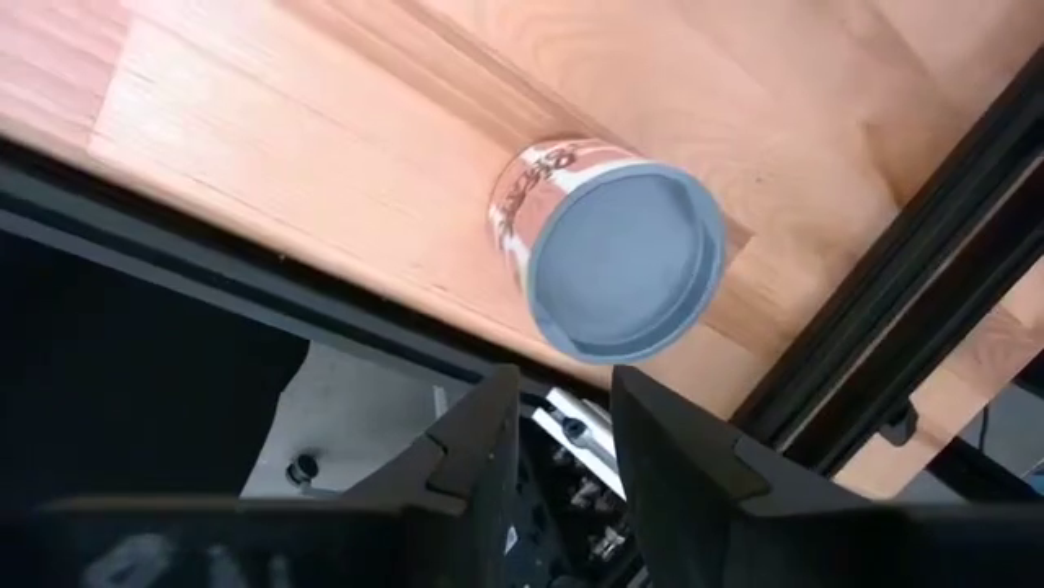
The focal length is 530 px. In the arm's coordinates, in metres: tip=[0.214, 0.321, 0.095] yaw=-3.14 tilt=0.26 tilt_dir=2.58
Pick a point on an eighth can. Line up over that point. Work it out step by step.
Eighth can: at (612, 252)
Going straight down, the gripper lands at: (520, 280)
Offset right in the picture ≈ 0.027 m
Offset up in the picture ≈ 0.007 m
Picture right, in the arm's axes = (cos(yaw), sin(yaw)) = (cos(-3.14), sin(-3.14)) = (-1.000, -0.002)
Picture up, in the arm's axes = (-sin(yaw), cos(yaw)) = (0.002, -1.000)
Move = offset right * picture right + offset up * picture up = 0.027 * (-1.000, -0.002) + 0.007 * (0.002, -1.000) = (-0.027, -0.007) m
Goal = tip + move = (0.214, 0.321) + (-0.027, -0.007) = (0.187, 0.314) m
Distance to move = sqrt((-0.027)^2 + (-0.007)^2) = 0.028 m
Lined up to begin with (within 0.02 m)? 0.028 >= 0.02, so no
